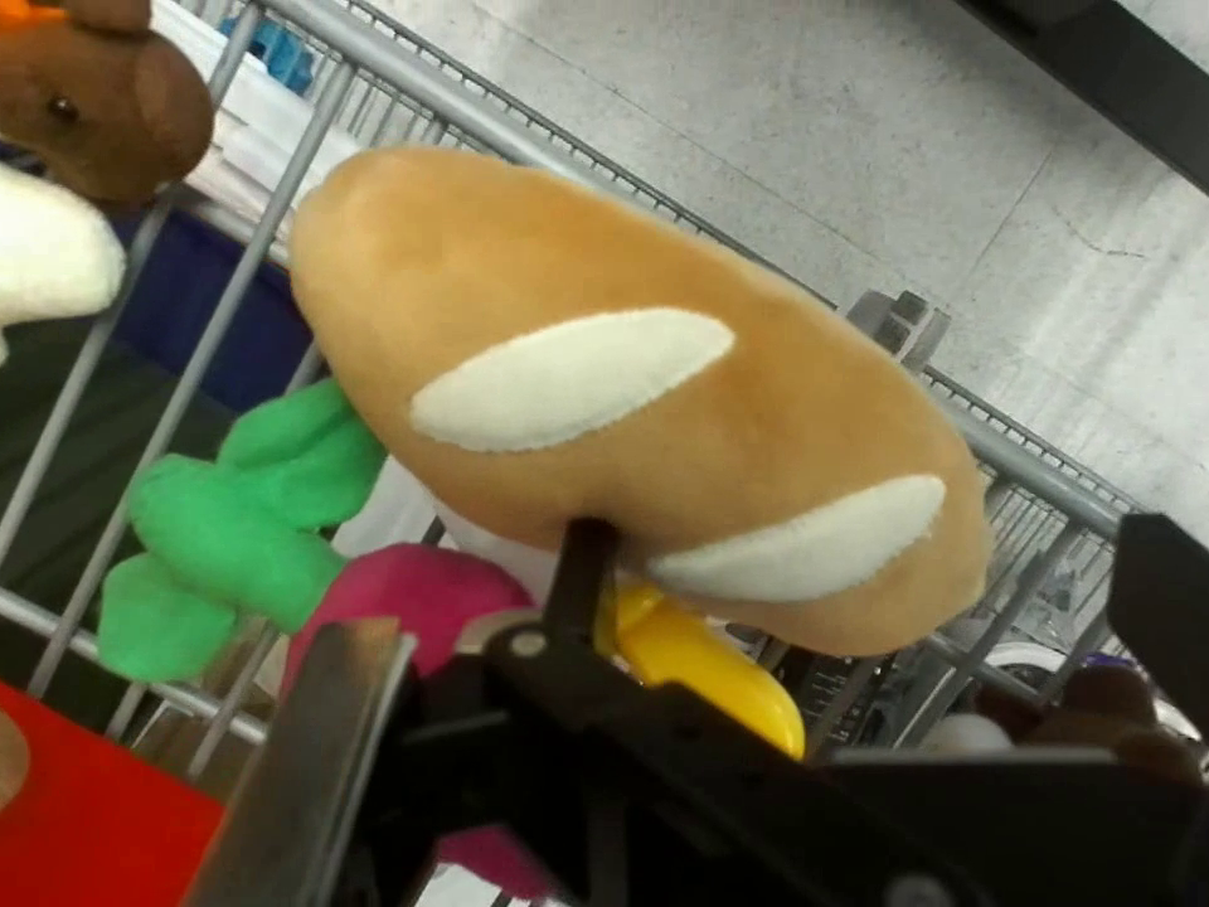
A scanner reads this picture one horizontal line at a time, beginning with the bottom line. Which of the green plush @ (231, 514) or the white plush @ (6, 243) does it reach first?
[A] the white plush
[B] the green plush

B

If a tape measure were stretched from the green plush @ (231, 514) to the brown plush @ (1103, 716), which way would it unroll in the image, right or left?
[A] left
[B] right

B

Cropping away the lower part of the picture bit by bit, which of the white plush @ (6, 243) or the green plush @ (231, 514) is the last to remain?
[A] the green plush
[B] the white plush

B

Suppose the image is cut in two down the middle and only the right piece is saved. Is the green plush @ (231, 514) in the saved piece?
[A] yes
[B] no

B

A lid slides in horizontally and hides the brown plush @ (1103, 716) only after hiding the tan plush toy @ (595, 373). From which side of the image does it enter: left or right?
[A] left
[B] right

A

